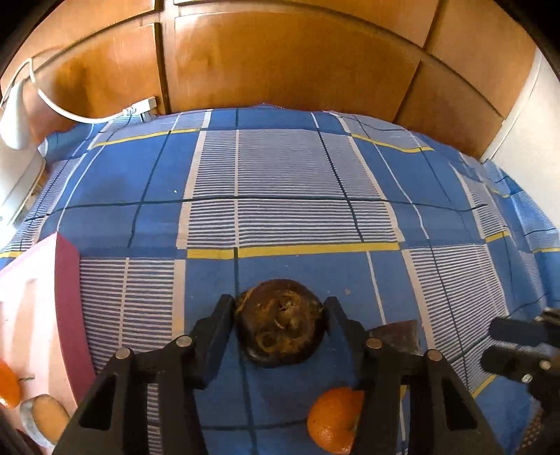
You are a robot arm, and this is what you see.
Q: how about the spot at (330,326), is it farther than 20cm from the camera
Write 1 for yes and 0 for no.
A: 0
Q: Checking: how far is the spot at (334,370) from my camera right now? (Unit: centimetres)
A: 11
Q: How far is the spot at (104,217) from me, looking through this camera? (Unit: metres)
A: 0.13
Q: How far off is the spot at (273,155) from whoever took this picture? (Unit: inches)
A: 8
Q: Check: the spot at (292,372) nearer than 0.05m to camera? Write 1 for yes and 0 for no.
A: 0
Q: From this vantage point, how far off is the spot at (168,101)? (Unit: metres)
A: 0.23
